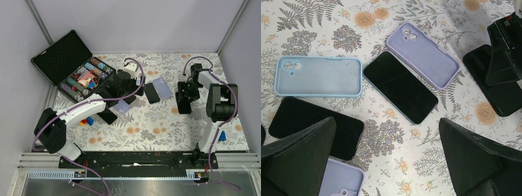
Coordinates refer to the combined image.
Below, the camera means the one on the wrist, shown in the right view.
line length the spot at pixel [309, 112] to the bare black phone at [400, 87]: 16.8 centimetres.
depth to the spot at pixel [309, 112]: 30.6 centimetres.
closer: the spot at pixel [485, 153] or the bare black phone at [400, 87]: The spot at pixel [485, 153].
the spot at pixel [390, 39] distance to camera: 37.6 centimetres.
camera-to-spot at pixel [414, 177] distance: 31.5 centimetres.
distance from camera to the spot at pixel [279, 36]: 34.2 centimetres.
